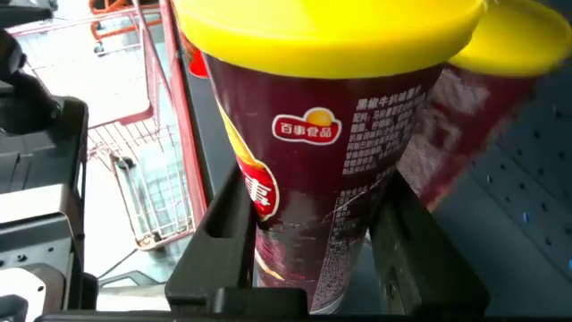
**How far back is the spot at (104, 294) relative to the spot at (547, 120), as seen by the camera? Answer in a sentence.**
I'd say 64.8 centimetres.

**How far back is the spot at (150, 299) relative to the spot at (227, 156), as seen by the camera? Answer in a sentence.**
I'd say 55.1 centimetres.

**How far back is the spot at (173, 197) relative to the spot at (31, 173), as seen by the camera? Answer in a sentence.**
I'd say 89.1 centimetres.

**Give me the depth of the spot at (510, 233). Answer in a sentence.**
The camera is 28.4 centimetres from the spot at (510, 233).

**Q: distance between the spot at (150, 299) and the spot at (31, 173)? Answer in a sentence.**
That's roughly 61.2 centimetres.

